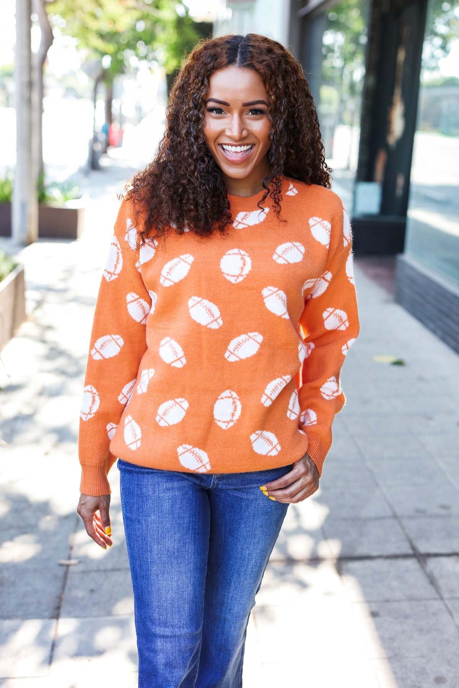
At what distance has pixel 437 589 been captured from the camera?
10.8 feet

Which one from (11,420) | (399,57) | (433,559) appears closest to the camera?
(433,559)

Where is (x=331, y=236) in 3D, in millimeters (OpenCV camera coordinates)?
(265, -280, 1940)

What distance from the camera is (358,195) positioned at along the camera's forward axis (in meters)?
11.3

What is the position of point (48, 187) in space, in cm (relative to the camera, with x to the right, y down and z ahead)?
(-299, -260, 1227)

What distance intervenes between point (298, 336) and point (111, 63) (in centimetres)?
2572

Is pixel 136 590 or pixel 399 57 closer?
pixel 136 590

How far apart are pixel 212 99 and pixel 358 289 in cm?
766

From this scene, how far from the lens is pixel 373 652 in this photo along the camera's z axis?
2900 millimetres

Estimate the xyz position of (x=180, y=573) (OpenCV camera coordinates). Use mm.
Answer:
(-120, 562, 1816)

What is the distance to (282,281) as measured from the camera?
184 cm

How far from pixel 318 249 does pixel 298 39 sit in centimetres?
1285

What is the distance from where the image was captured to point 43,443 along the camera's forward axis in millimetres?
4633

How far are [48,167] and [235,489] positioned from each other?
25.8m

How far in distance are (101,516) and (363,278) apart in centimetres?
838

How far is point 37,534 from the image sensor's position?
3652 mm

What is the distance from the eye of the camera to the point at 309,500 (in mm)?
4094

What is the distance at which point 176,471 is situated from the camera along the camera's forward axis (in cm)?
183

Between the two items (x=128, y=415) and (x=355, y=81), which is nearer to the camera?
(x=128, y=415)

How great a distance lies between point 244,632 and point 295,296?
953 millimetres

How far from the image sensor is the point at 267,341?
6.01ft

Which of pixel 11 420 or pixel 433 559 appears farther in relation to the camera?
pixel 11 420

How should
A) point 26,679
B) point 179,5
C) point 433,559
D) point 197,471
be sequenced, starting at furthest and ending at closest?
point 179,5 → point 433,559 → point 26,679 → point 197,471
